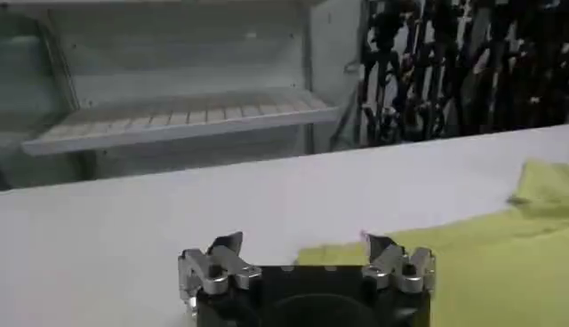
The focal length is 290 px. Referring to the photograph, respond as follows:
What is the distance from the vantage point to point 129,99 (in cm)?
112.6

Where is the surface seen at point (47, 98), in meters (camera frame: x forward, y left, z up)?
(0.996, 0.814, 0.236)

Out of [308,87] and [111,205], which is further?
[308,87]

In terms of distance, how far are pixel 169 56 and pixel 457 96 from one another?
4.077 ft

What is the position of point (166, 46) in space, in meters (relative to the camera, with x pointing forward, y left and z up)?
(1.090, 0.443, 0.451)

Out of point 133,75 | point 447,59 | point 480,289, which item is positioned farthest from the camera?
point 447,59

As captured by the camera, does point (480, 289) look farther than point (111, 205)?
No

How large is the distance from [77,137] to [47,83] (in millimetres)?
378

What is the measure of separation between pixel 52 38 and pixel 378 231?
1230mm

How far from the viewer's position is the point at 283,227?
12.43 inches

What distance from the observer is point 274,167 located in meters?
0.45

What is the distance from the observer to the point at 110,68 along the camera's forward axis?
3.517 feet

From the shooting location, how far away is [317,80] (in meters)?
1.27

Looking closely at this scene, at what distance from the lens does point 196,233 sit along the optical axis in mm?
311

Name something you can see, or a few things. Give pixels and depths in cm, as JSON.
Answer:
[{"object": "shirt", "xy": [462, 267], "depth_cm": 25.2}]

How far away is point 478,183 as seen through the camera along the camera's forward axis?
1.250 feet

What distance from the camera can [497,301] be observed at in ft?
0.72

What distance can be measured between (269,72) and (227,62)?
17.7 cm
